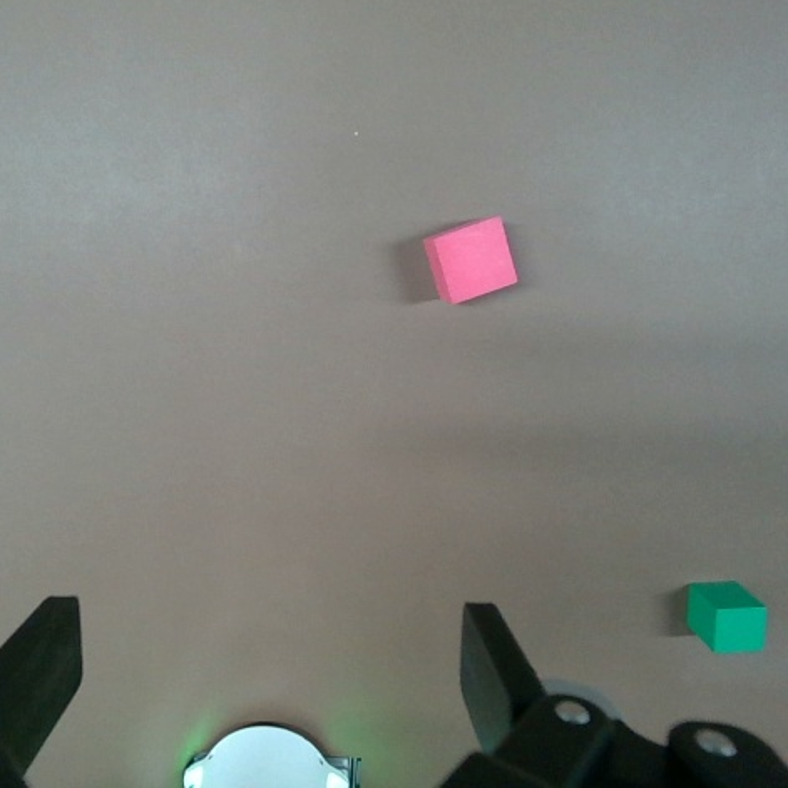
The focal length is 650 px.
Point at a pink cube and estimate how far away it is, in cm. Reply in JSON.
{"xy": [469, 256], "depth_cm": 55.5}
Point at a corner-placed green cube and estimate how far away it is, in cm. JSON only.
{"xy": [726, 616], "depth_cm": 63.6}
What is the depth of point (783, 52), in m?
0.566
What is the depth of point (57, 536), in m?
0.684
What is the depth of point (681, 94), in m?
0.575
